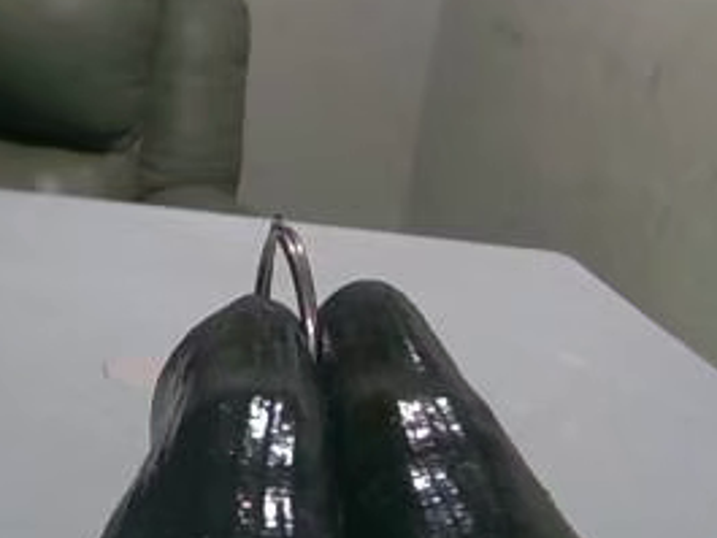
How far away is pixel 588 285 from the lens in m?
0.903

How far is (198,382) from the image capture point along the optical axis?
7.8 centimetres

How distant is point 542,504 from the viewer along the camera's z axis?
0.237ft

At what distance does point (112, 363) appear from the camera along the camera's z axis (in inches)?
22.08

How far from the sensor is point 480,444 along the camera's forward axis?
0.074 meters

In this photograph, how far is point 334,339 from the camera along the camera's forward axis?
0.090 metres

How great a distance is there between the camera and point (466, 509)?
6.9cm

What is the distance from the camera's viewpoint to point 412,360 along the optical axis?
0.276 ft

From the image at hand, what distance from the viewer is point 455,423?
0.076 m
